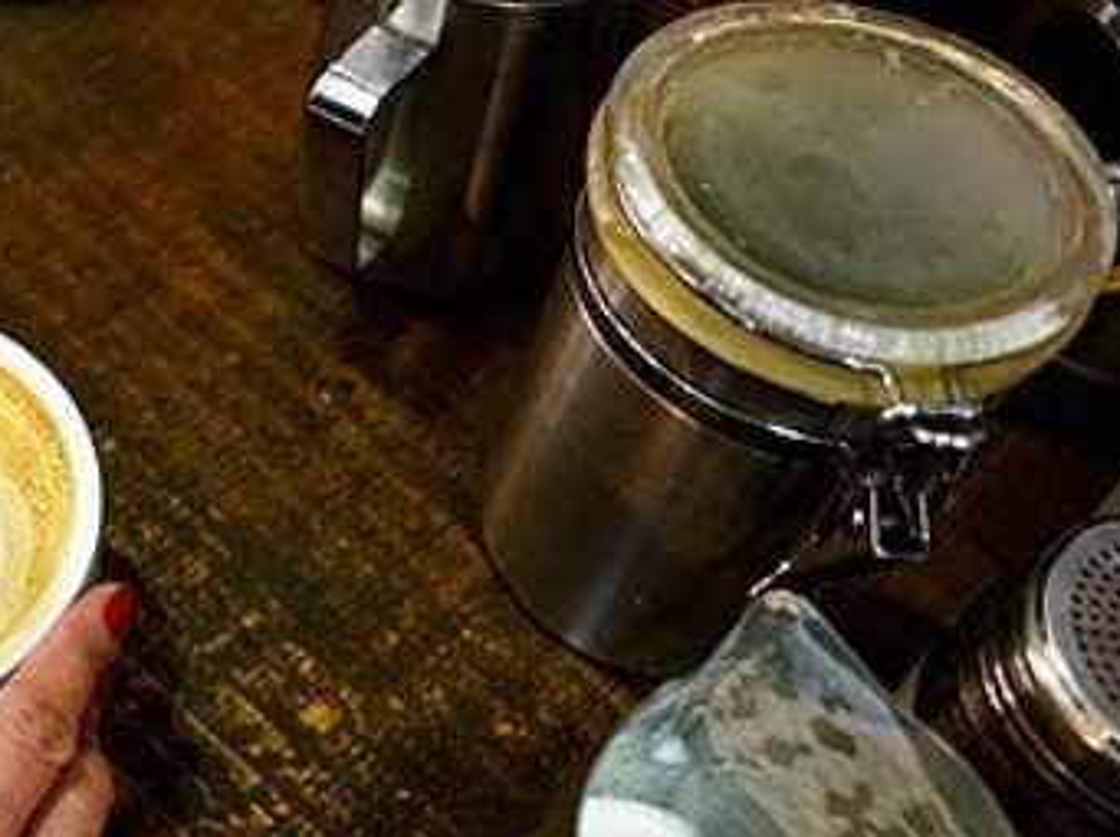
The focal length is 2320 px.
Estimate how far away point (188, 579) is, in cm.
56.1
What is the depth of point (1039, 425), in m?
0.61
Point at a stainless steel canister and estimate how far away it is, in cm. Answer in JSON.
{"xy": [780, 316], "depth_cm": 44.2}
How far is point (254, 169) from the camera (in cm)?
66.3
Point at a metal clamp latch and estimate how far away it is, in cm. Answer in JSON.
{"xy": [891, 487], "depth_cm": 44.9}
